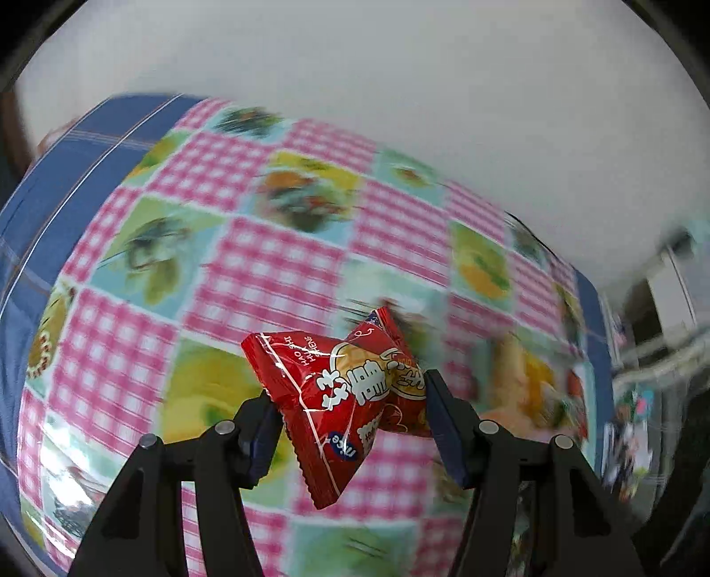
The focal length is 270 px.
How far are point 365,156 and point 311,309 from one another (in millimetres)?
238

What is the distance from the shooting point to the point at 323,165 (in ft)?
1.002

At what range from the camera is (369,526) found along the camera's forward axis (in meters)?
0.177

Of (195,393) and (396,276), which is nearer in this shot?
(195,393)

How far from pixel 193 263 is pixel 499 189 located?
0.464 m

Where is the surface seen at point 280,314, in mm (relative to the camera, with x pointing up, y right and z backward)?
(-8, -63, -227)

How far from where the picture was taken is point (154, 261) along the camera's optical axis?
20.1cm

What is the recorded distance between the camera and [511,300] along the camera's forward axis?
337mm

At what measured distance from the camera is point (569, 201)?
0.367 metres

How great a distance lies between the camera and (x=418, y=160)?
1.245 feet

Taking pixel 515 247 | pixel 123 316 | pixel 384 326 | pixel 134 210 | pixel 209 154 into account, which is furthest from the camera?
pixel 515 247

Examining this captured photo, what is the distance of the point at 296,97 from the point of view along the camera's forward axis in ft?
1.013

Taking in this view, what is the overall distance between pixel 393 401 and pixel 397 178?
32.3 centimetres

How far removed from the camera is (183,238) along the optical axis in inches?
8.62

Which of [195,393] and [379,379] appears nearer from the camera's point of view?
[379,379]

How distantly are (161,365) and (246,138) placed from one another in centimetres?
28.8

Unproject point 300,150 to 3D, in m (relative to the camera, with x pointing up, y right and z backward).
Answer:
(0.198, -0.068, -0.304)

